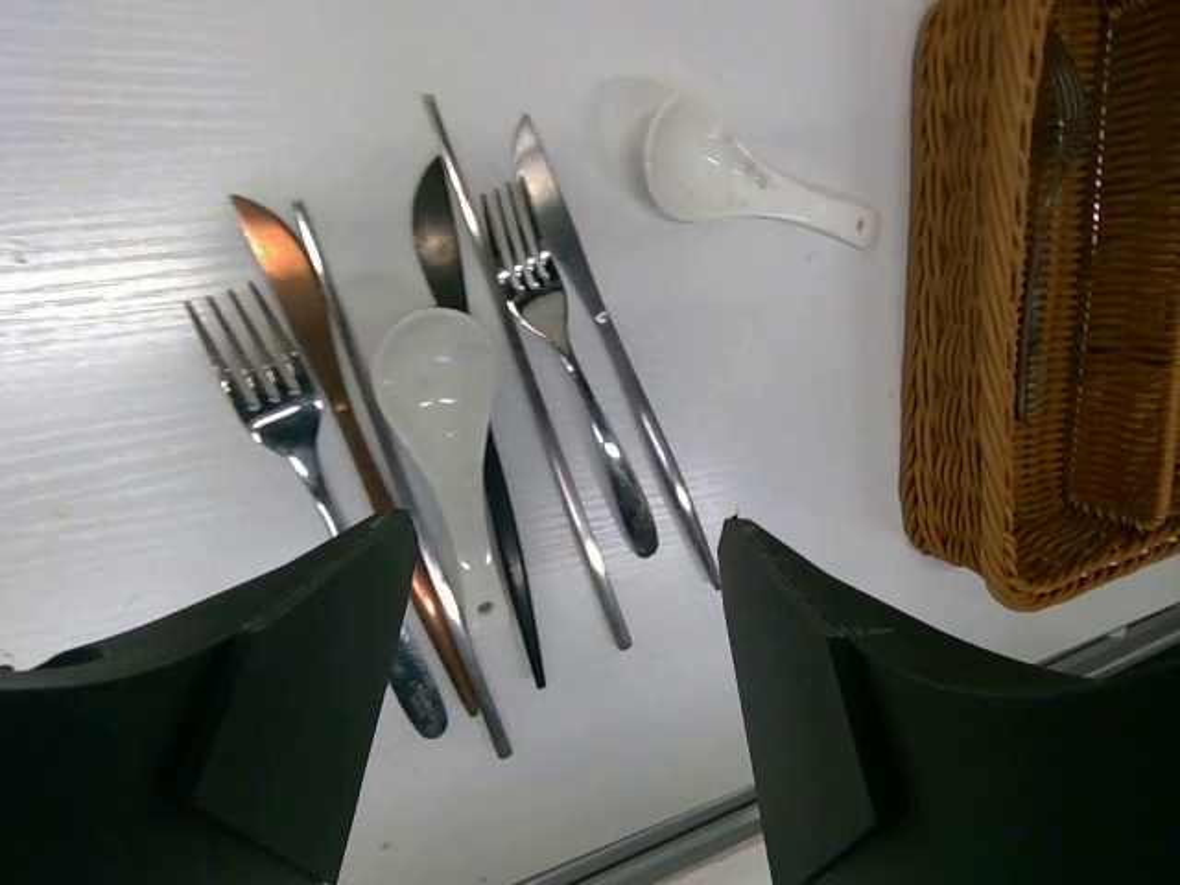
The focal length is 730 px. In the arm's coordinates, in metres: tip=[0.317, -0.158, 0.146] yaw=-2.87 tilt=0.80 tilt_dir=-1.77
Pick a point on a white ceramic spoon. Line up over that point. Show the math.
White ceramic spoon: at (432, 364)
Spot straight below the gripper: (431, 437)
Error right in the image ≈ -0.001 m
Error up in the image ≈ 0.027 m
Image right, in the arm's axes = (cos(yaw), sin(yaw)) = (cos(-2.87), sin(-2.87)) = (-0.963, -0.268)
Image up, in the arm's axes = (-sin(yaw), cos(yaw)) = (0.268, -0.963)
Move = error right × image right + error up × image up = -0.001 × (-0.963, -0.268) + 0.027 × (0.268, -0.963) = (0.008, -0.026) m
New position = tip + move = (0.317, -0.158) + (0.008, -0.026) = (0.325, -0.184) m
Length of the move = √(0.008² + (-0.026)²) = 0.027 m
Lined up before moving (within 0.02 m)? 0.027 ≥ 0.02, so no
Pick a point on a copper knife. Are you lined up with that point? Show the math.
Copper knife: at (281, 257)
Spot straight below the gripper: (431, 437)
Error right in the image ≈ -0.046 m
Error up in the image ≈ 0.063 m
Image right, in the arm's axes = (cos(yaw), sin(yaw)) = (cos(-2.87), sin(-2.87)) = (-0.963, -0.268)
Image up, in the arm's axes = (-sin(yaw), cos(yaw)) = (0.268, -0.963)
Move = error right × image right + error up × image up = -0.046 × (-0.963, -0.268) + 0.063 × (0.268, -0.963) = (0.061, -0.048) m
New position = tip + move = (0.317, -0.158) + (0.061, -0.048) = (0.378, -0.206) m
Length of the move = √(0.061² + (-0.048)²) = 0.078 m
Lined up (within 0.02 m)? 0.078 ≥ 0.02, so no
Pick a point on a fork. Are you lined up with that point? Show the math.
Fork: at (277, 401)
Spot straight below the gripper: (431, 437)
Error right in the image ≈ -0.050 m
Error up in the image ≈ 0.015 m
Image right, in the arm's axes = (cos(yaw), sin(yaw)) = (cos(-2.87), sin(-2.87)) = (-0.963, -0.268)
Image up, in the arm's axes = (-sin(yaw), cos(yaw)) = (0.268, -0.963)
Move = error right × image right + error up × image up = -0.050 × (-0.963, -0.268) + 0.015 × (0.268, -0.963) = (0.052, -0.001) m
New position = tip + move = (0.317, -0.158) + (0.052, -0.001) = (0.369, -0.159) m
Length of the move = √(0.052² + (-0.001)²) = 0.052 m
Lined up (within 0.02 m)? 0.052 ≥ 0.02, so no
